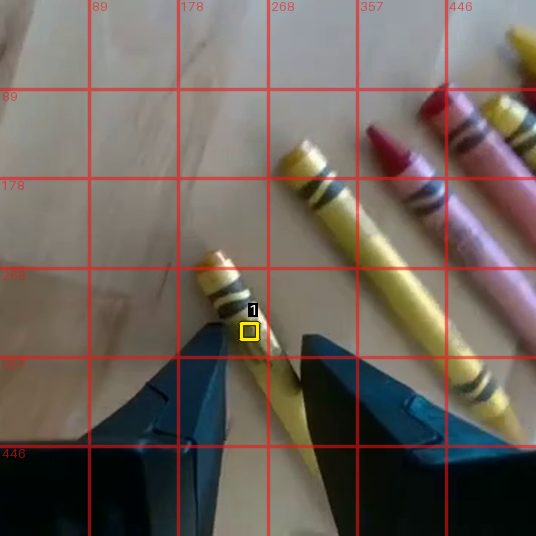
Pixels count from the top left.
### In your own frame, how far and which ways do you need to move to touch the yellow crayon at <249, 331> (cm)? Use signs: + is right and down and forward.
[-0.6, -0.3, 0.3]

